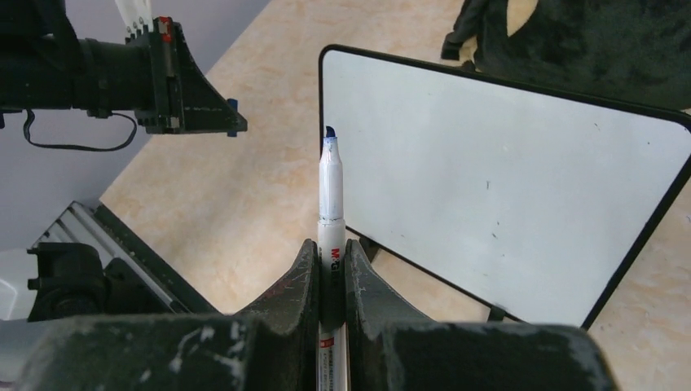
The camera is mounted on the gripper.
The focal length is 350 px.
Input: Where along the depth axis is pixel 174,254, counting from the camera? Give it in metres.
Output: About 0.537 m
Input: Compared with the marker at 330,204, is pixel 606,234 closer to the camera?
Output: Nope
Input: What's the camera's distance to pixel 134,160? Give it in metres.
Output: About 0.677 m
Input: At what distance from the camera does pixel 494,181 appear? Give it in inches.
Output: About 11.2 in
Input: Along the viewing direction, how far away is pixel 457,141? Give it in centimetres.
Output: About 29.0 cm
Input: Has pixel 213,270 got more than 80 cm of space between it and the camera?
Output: Nope
